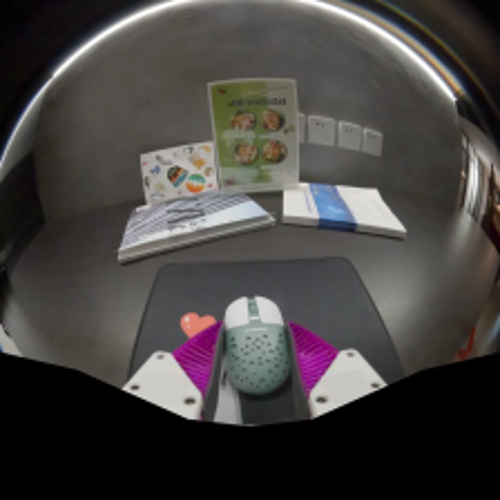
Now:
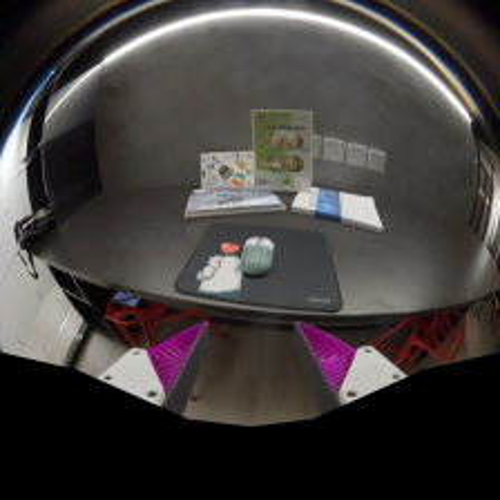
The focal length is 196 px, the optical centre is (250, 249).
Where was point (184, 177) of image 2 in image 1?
[124, 190]
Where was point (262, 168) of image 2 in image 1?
[227, 163]
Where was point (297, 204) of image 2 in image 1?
[290, 211]
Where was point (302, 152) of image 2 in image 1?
[284, 135]
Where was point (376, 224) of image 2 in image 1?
[398, 227]
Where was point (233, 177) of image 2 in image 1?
[187, 181]
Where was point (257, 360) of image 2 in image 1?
hidden
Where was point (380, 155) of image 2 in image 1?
[376, 135]
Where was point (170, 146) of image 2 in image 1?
[105, 152]
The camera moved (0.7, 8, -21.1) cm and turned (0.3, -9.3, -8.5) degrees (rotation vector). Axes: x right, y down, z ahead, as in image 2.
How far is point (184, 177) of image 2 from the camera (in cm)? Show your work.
Match in image 1: (124, 190)
Lens distortion: too large to triangulate
Depth by eye ≈ 78.6 cm
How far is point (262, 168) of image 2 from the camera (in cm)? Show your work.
Match in image 1: (227, 163)
Lens distortion: too large to triangulate
Depth by eye ≈ 66.0 cm
